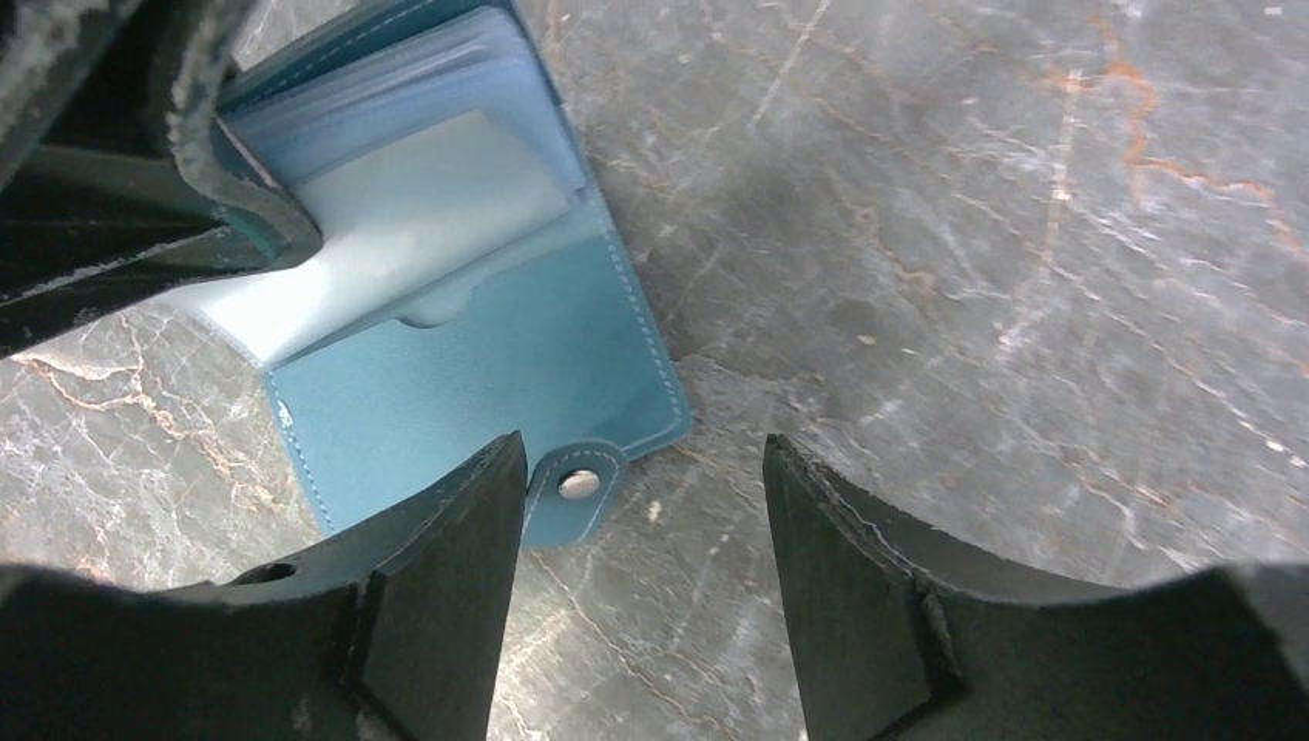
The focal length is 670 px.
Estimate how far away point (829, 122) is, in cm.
18.7
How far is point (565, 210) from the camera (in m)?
0.174
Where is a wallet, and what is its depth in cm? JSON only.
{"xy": [456, 331], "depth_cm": 17.8}
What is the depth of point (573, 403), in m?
0.177
